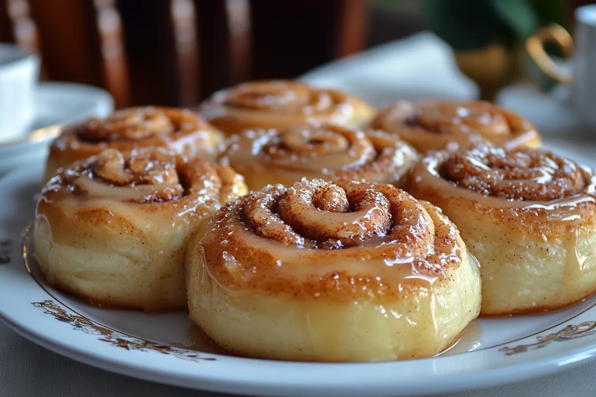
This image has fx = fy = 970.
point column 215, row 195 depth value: 33 cm
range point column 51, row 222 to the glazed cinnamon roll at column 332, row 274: 10 cm
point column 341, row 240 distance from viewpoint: 28 cm
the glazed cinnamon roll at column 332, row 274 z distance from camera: 27 cm
